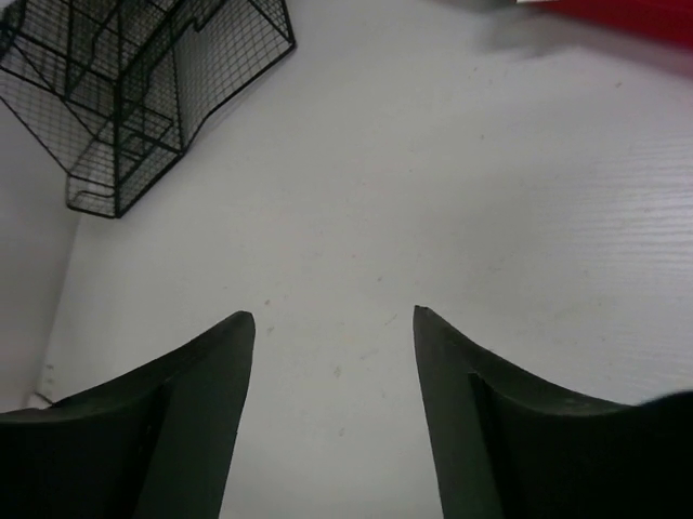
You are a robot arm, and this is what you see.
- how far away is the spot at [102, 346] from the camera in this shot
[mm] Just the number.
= 602
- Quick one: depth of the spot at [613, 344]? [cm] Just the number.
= 24
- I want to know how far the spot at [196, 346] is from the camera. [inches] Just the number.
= 4
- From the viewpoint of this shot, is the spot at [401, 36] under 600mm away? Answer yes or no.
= Yes.
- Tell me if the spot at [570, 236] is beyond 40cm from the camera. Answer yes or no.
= No.
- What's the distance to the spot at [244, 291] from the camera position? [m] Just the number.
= 0.44
